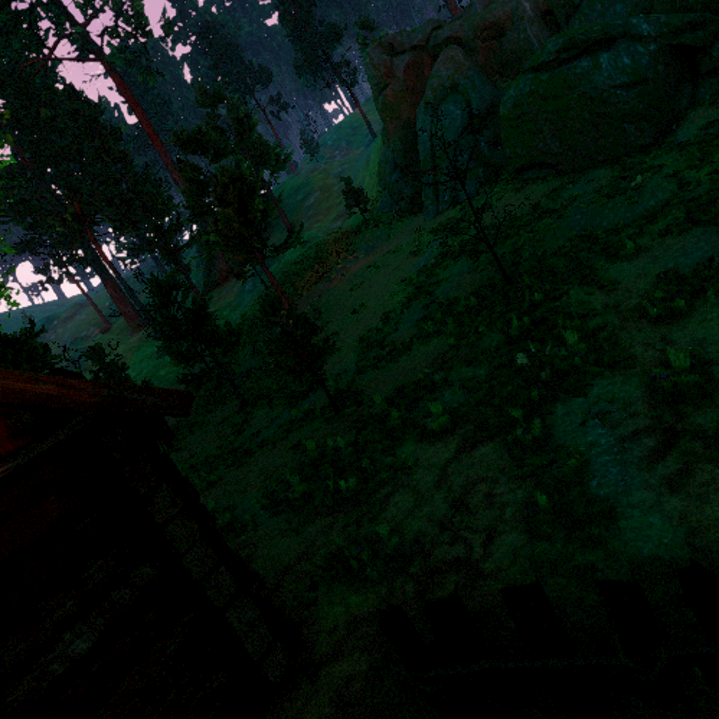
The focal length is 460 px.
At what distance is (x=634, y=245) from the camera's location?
11.1 metres

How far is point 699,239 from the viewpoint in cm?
1000

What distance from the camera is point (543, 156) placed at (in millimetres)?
19315

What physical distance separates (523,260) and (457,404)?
24.6 feet

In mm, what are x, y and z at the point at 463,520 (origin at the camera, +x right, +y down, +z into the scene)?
(1364, 2079, 6230)

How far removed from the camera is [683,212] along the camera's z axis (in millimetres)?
11312

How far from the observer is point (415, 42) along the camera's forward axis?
29851mm

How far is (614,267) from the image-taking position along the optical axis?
1086 centimetres

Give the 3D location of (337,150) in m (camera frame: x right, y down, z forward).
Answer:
(-3.52, -34.90, 73.89)

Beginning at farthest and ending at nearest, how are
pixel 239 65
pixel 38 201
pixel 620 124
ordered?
pixel 239 65, pixel 38 201, pixel 620 124

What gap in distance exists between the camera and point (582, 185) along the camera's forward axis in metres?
16.4

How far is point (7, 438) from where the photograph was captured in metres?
4.49

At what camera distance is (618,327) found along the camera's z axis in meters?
8.81

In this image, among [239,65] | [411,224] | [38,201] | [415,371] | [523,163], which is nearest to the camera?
[415,371]

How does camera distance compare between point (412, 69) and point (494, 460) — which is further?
point (412, 69)

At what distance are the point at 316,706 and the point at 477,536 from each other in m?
2.51

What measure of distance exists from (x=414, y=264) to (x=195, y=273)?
4976 cm

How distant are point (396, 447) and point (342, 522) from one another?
6.38 feet

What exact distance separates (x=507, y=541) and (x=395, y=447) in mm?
3698

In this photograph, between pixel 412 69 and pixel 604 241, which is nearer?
pixel 604 241

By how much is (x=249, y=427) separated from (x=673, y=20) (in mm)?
20912

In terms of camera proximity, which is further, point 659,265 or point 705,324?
point 659,265

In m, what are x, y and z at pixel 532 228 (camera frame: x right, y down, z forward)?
(5.78, -4.41, 14.99)
